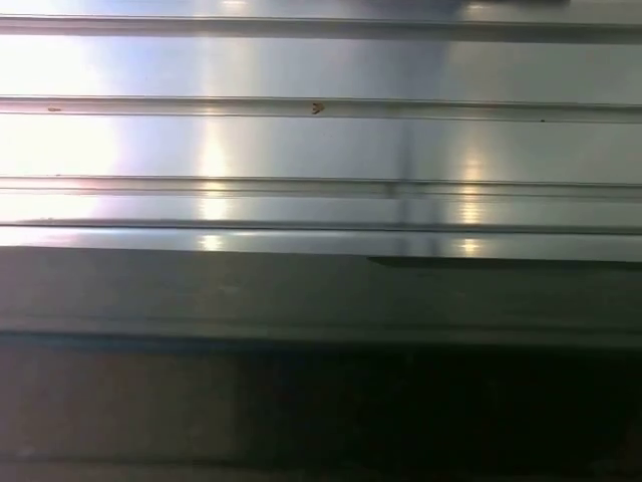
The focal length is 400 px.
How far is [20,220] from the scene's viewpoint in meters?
0.23

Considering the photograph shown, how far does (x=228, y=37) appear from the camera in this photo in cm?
19.7

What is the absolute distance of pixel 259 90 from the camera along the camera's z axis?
19.9cm

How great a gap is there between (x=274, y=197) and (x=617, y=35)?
19.5 cm

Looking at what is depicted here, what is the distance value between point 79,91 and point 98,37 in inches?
1.12

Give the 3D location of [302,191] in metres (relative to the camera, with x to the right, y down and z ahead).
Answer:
(-0.009, -0.031, 0.228)

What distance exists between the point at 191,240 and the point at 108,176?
0.190ft

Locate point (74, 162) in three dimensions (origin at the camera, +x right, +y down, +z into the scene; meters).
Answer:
(-0.137, -0.047, 0.221)

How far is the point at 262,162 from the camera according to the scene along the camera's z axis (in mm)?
222

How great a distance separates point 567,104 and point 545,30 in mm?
39

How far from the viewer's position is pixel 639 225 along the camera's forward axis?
23.0 centimetres

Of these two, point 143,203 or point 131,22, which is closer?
point 131,22

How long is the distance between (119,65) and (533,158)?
0.742ft

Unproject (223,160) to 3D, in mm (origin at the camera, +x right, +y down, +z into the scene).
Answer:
(-53, -48, 222)

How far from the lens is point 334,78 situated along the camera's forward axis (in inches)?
7.86

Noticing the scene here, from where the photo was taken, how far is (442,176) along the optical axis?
22.4cm

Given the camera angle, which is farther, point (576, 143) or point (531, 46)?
point (576, 143)

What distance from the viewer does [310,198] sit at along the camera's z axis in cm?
22.5

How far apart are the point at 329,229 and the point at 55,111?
16.2cm

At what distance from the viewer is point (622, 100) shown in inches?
8.01

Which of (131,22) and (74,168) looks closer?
(131,22)
